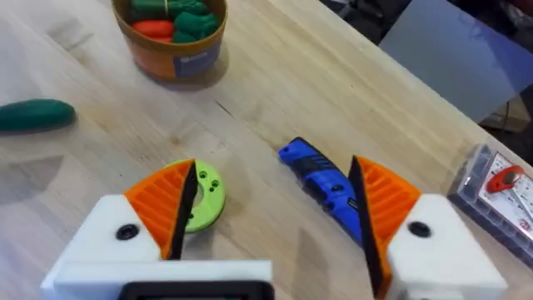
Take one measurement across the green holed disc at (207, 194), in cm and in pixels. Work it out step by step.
Actual span ≈ 7.6 cm
Edge pixels: (203, 228), (212, 166)
Apparent span = √((212 - 203)² + (228 - 166)²) = 63 px
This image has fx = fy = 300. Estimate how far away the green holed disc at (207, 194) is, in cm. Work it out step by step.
Depth = focal length × actual span / apparent span = 300 × 7.6 / 63 = 36.2 cm
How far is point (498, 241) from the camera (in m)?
0.46
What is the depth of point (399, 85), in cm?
55.3
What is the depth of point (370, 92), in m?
0.53
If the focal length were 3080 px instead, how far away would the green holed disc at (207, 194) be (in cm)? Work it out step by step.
Depth = focal length × actual span / apparent span = 3080 × 7.6 / 63 = 371.6 cm
